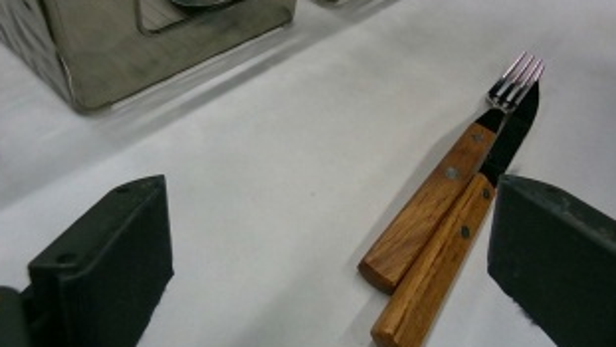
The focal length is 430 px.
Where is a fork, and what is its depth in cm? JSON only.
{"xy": [385, 262], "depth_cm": 16.1}
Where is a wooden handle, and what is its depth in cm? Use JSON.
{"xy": [407, 320], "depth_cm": 14.2}
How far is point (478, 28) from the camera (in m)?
0.315
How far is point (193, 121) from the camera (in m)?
0.209
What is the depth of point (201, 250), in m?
0.165
